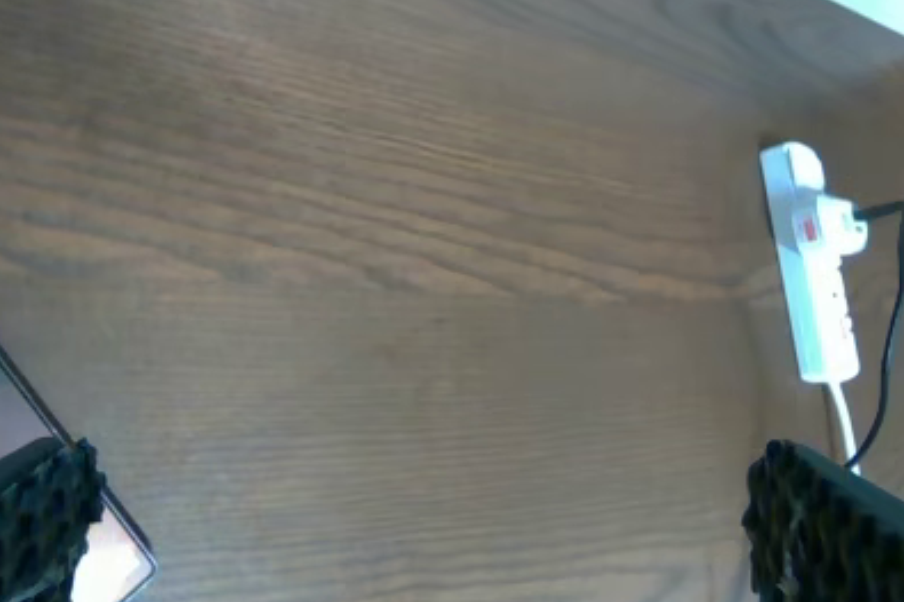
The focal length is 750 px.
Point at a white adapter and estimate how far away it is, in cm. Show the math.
Position in the image: (818, 227)
Endpoints: (803, 144), (847, 378)
Size in pixels = sqrt((847 - 803)^2 + (378 - 144)^2) = 238 px
Physical size: about 20.2 cm
Depth = focal length * physical size / size in pixels = 750 * 20.2 / 238 = 63.7 cm
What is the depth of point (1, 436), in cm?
29.1
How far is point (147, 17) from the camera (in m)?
0.375
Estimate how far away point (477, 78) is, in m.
0.492
